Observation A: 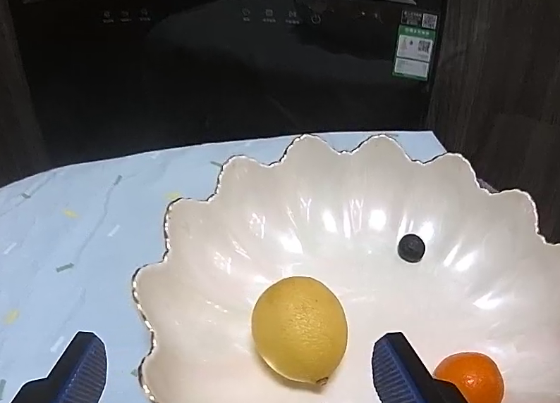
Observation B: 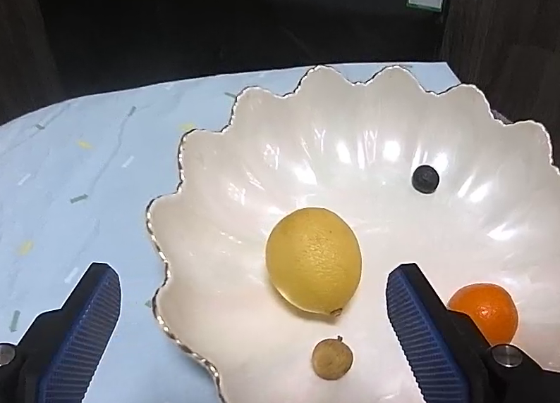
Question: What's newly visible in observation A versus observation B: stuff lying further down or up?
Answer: up

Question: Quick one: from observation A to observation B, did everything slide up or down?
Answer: up

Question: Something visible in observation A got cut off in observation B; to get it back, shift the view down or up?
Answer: up

